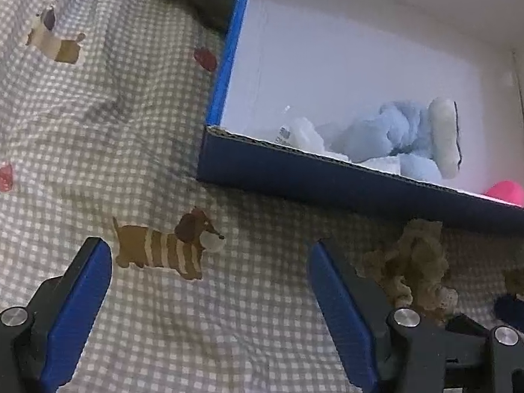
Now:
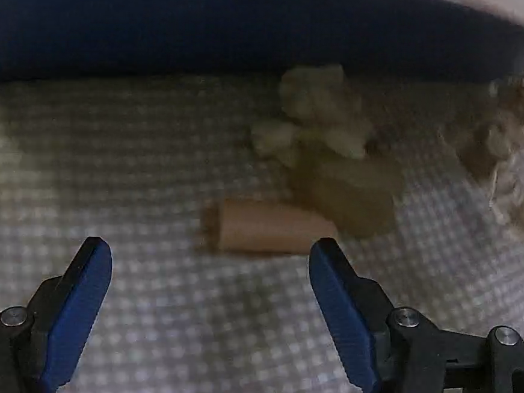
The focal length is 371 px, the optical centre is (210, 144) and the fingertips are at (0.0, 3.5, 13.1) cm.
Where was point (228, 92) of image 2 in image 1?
[372, 227]
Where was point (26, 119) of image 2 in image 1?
[253, 219]
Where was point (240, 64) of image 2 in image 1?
[387, 213]
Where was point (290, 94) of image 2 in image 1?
[408, 237]
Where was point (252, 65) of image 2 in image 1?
[392, 214]
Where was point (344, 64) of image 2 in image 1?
[443, 221]
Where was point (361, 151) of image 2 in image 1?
[439, 281]
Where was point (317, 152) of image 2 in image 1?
[414, 277]
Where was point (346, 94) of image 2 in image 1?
[440, 242]
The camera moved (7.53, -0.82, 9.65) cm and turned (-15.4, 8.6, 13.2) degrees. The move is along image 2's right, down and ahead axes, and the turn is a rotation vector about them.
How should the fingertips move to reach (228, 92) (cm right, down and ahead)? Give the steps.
In image 1: (372, 227)
Lens distortion: too large to triangulate
Depth ≈ 16.9 cm
Right of the camera = (x - centre x) · depth / focal length = (228 - 210) · 16.9 / 371 = 0.8 cm
Down from the camera = (y - centre y) · depth / focal length = (92 - 144) · 16.9 / 371 = -2.4 cm
Offset = (right, down, depth) - fingertips = (0.8, -2.4, 16.9) - (0.0, 3.5, 13.1) = (0.8, -5.9, 3.8) cm
Between the fingers? no
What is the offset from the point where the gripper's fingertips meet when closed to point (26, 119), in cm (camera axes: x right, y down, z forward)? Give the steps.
In image 1: (253, 219)
Lens distortion: too large to triangulate
Depth ≈ 14.7 cm
Right of the camera ≈ -8.0 cm
Down from the camera ≈ -1.1 cm
Offset = (right, down, depth) - fingertips = (-8.0, -1.1, 14.7) - (0.0, 3.5, 13.1) = (-8.0, -4.6, 1.6) cm
Between the fingers? no
